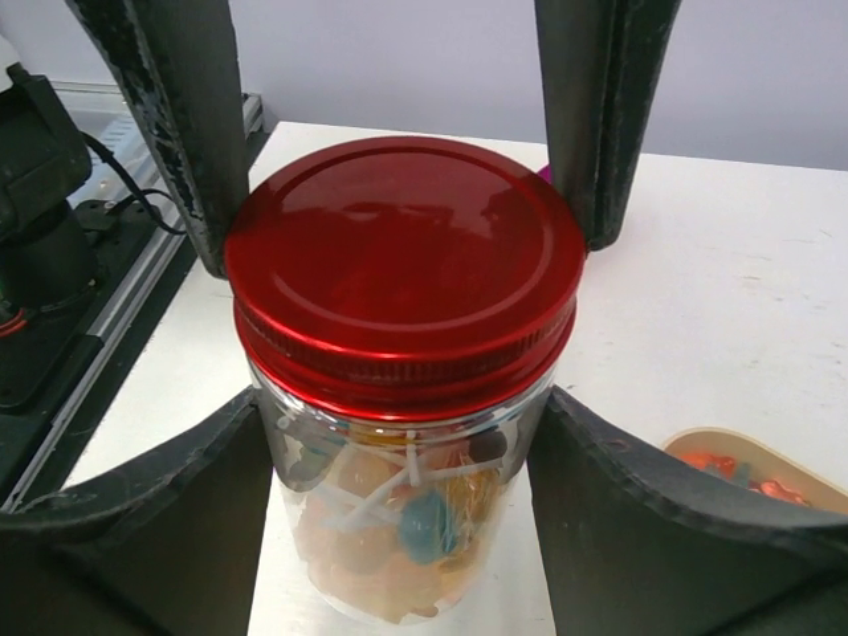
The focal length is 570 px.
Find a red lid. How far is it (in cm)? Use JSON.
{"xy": [406, 244], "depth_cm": 9.7}
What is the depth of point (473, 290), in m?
0.090
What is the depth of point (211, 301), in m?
0.400
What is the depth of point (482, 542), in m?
0.137
